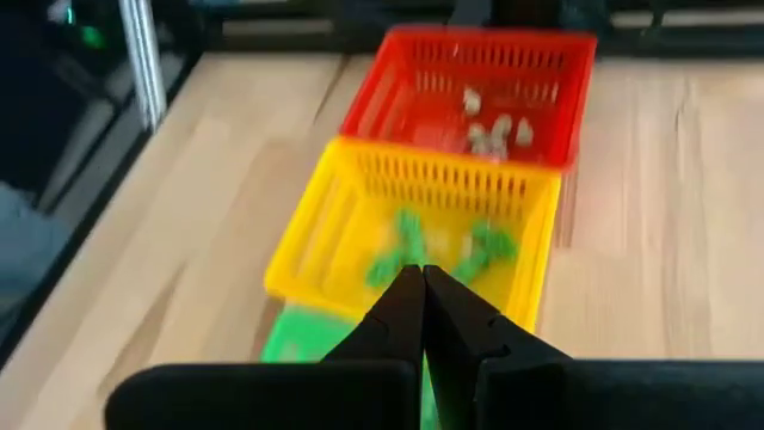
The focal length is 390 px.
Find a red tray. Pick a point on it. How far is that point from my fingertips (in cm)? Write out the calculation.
Where the fingertips would meet: at (427, 280), depth ≈ 10.9 cm
Red tray: at (394, 72), depth ≈ 31.1 cm
Forward = object depth - fingertip depth = 31.1 - 10.9 = 20.2 cm
Right of the fingertips ≈ -0.7 cm
Down from the fingertips ≈ -13.3 cm
Straight-line distance = √(forward² + right² + down²) = √(20.2² + (-0.7)² + (-13.3)²) = 24.2 cm
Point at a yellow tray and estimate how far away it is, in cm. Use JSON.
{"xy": [322, 227], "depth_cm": 26.5}
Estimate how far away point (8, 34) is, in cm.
49.2
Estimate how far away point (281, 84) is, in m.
0.397
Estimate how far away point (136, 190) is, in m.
0.375
